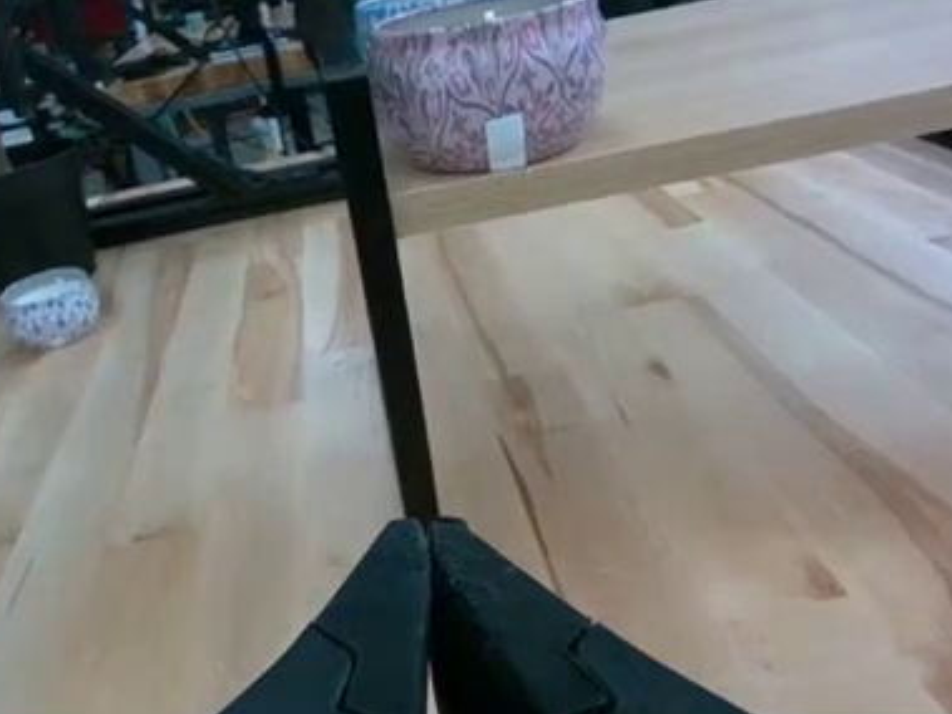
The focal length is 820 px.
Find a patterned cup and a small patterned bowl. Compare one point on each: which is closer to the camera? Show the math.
Patterned cup: pixel (498, 56), depth: about 19.1 cm
Small patterned bowl: pixel (46, 302), depth: about 54.0 cm
Compare the depths: 19.1 < 54.0
Closer: patterned cup
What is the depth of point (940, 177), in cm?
51.2
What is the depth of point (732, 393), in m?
0.363
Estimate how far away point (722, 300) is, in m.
0.435
